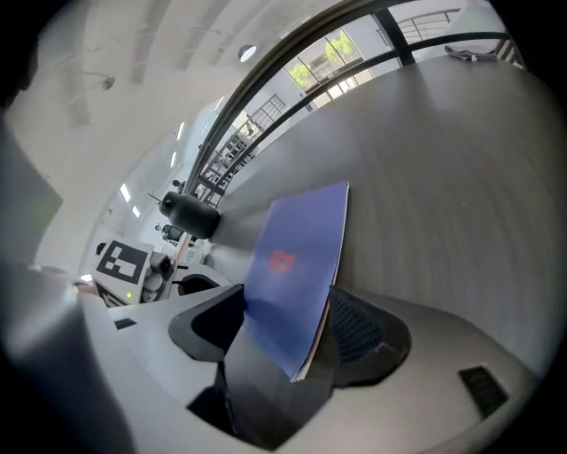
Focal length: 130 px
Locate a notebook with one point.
(x=297, y=252)
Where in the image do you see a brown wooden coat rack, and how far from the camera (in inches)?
I don't see a brown wooden coat rack.
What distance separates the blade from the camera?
I'd need a view that shows the blade, and this one doesn't.
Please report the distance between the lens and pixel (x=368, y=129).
7.0in
